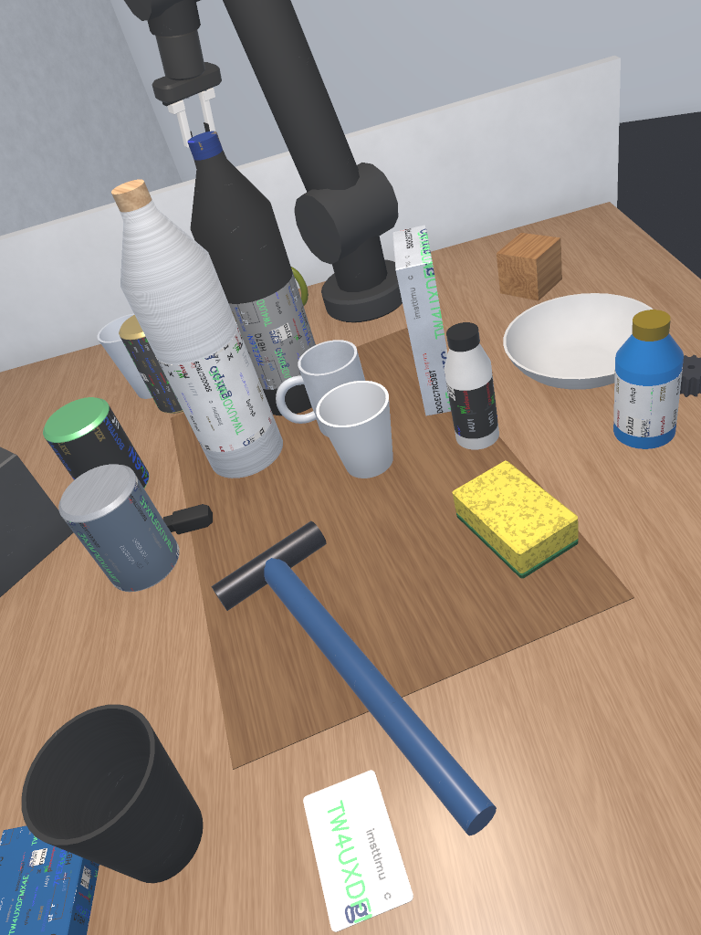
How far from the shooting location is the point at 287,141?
84.4 cm

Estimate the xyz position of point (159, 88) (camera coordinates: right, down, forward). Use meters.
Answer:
(-0.281, -0.558, 0.994)

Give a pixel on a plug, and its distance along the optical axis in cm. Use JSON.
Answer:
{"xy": [189, 519], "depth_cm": 69.8}

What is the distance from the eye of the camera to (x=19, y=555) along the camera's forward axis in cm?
70.9

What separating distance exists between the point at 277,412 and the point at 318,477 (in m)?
0.14

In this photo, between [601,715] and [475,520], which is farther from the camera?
[475,520]

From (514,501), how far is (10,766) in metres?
0.47

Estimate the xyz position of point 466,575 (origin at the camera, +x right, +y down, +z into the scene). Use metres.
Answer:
(0.101, 0.094, 0.584)

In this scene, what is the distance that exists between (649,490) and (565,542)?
0.10 meters

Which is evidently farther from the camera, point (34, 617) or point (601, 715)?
point (34, 617)

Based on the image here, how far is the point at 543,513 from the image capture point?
56.9 centimetres

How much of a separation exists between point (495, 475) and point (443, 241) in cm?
56.1

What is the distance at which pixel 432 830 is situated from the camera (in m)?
0.44

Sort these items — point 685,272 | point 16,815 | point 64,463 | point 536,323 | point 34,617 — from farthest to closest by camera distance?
1. point 685,272
2. point 536,323
3. point 64,463
4. point 34,617
5. point 16,815

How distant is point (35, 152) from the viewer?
10.762ft

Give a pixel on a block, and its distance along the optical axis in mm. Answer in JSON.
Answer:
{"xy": [529, 266], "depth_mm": 854}

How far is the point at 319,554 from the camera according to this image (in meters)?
0.64

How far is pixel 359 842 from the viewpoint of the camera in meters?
0.45

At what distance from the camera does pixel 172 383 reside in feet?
2.25
